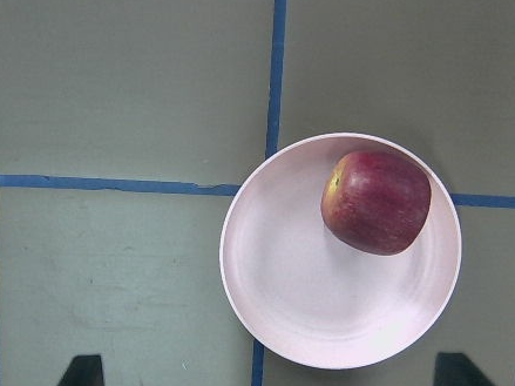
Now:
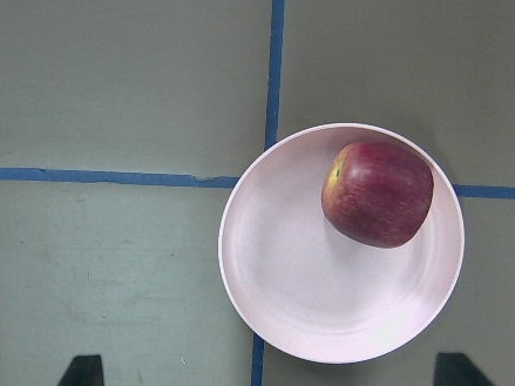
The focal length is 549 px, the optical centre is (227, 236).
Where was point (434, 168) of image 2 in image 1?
[432, 177]
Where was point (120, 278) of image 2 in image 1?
[122, 284]
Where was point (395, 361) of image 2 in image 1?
[394, 368]
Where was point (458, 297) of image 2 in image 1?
[455, 304]
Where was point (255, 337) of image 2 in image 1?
[255, 342]
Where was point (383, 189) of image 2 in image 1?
[381, 197]
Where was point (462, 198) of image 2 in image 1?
[460, 207]
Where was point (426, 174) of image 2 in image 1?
[424, 183]
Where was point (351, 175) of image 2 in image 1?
[350, 183]
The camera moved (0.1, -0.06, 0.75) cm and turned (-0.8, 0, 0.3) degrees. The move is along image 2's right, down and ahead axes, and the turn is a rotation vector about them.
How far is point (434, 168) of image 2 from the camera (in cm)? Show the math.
Same point in image 1: (432, 177)
Lens distortion: small
Without the rotation = (432, 177) rotated by (0.8, 0, -0.3) degrees = (432, 168)
Shift in x = 432 − 434 = -2 px, too small to triangulate
Depth ≈ 42.6 cm
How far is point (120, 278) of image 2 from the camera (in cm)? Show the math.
Same point in image 1: (122, 284)
Lens distortion: small
Without the rotation = (122, 284) rotated by (0.8, 0, -0.3) degrees = (122, 277)
Shift in x = 122 − 120 = 2 px, too small to triangulate
Depth ≈ 47.5 cm
